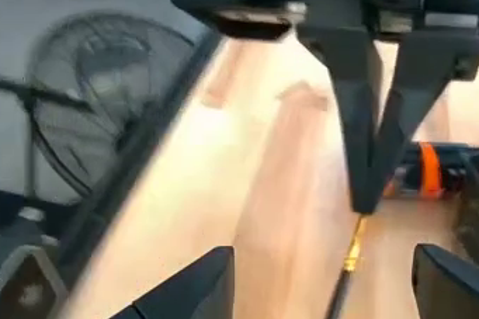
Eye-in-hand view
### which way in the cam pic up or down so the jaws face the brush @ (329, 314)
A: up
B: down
B

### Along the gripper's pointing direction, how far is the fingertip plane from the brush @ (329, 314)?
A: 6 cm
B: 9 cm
B

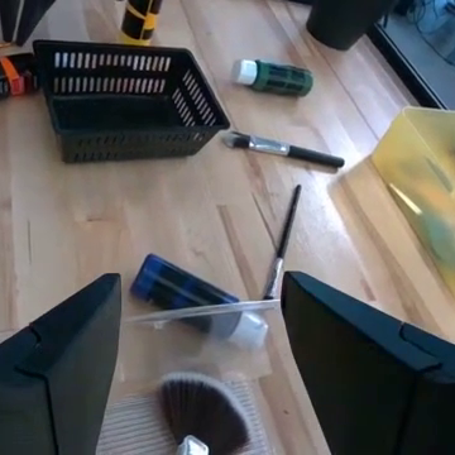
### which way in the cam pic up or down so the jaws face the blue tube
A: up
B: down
B

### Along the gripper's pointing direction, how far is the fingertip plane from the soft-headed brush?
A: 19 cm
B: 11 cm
B

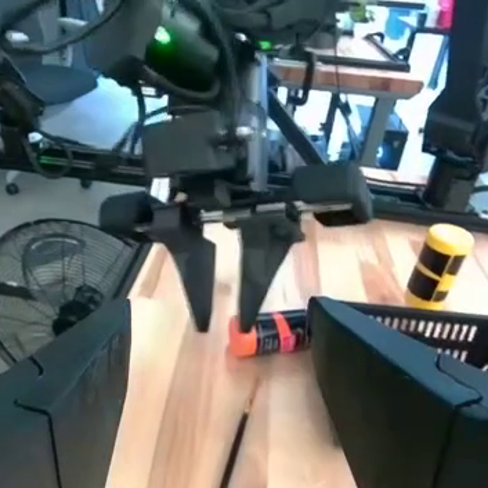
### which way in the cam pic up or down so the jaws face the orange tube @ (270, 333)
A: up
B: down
B

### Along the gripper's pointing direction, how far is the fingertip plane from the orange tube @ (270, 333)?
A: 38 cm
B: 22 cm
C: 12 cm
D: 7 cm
B

